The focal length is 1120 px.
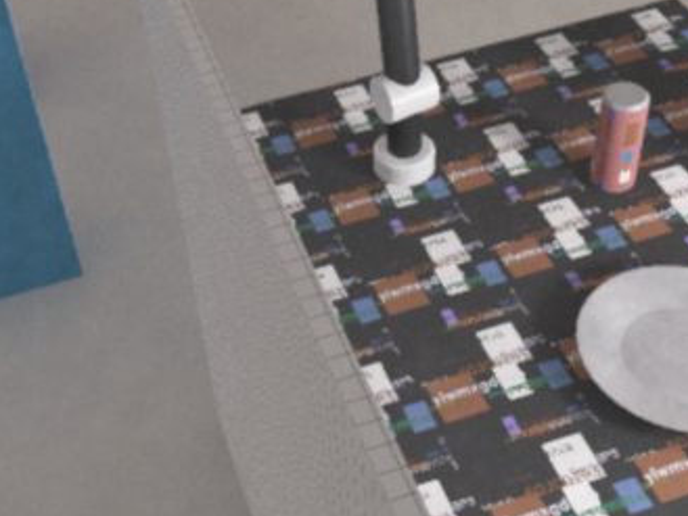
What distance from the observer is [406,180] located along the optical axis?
1.384m

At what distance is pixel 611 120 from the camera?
129.5 cm

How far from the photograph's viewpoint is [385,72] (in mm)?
1300

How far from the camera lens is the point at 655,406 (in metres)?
1.148

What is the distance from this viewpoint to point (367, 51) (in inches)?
106.86

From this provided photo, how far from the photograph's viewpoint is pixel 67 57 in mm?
2745

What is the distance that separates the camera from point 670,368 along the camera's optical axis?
1188 millimetres

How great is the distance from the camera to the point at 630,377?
1181 millimetres

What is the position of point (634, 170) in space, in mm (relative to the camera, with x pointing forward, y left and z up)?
(1356, -347, 106)

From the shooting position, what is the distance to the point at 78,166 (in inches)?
96.91
